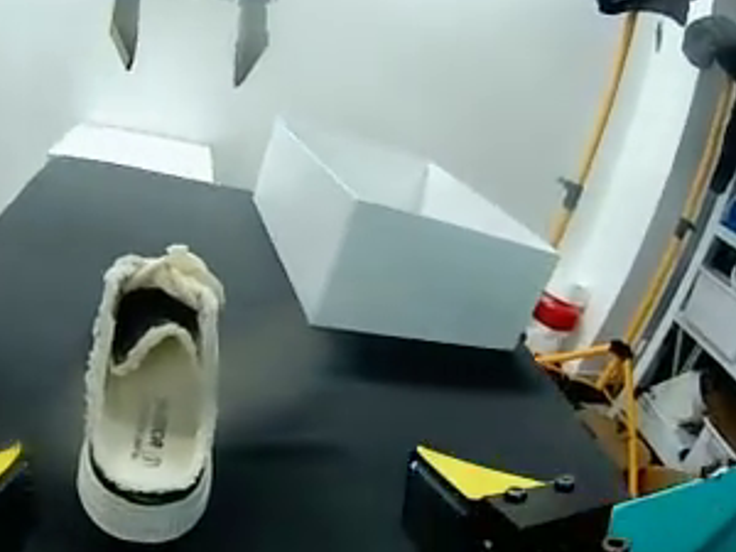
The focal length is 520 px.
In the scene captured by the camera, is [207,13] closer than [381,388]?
No

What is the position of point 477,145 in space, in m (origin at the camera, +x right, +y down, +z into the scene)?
(0.386, -0.431, 1.700)

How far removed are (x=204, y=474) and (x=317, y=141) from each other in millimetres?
651

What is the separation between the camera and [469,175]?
174.3cm

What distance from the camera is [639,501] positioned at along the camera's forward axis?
181 mm

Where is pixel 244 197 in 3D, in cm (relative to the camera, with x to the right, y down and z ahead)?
(-19.9, -12.9, 81.7)

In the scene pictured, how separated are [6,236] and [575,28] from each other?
181.9cm

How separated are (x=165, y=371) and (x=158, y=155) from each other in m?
1.11

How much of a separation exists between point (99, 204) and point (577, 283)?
202.6 cm

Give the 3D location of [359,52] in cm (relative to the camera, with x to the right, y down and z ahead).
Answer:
(0.2, -66.6, 146.1)

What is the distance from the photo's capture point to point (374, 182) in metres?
0.89

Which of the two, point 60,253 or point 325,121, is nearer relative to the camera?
point 60,253

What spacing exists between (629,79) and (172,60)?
1.68 metres

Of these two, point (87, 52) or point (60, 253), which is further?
point (87, 52)

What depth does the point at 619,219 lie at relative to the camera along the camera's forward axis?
201.0 centimetres

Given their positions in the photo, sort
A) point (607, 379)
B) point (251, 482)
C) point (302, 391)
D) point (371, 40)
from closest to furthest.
point (251, 482), point (302, 391), point (371, 40), point (607, 379)

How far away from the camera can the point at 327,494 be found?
0.33 meters

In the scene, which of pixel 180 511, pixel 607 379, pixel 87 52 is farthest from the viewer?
pixel 607 379

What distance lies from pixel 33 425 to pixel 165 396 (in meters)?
0.09

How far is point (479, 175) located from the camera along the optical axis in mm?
1753

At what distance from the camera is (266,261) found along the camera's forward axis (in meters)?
0.63

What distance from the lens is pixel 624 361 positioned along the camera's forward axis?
195.9 centimetres

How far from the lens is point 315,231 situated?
0.56m
